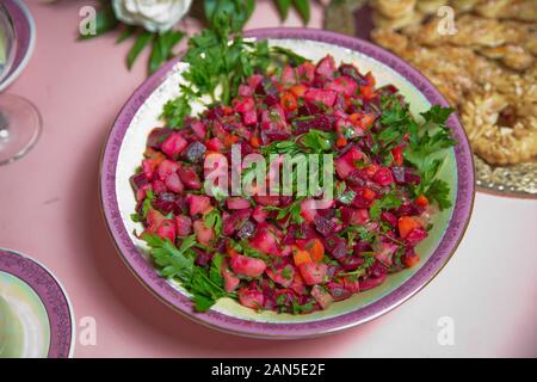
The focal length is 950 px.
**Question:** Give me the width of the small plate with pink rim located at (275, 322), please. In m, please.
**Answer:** 0.236 meters.

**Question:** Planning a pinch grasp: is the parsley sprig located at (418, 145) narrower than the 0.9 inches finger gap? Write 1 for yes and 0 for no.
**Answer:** 0

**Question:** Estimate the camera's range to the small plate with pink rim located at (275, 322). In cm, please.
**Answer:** 57.2 centimeters.

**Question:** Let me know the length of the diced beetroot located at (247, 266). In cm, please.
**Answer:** 2.2 centimeters.

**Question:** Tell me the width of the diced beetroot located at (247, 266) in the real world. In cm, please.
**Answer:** 1.2 centimeters.

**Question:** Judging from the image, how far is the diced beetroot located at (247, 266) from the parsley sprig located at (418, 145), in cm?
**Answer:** 14.3 centimeters.

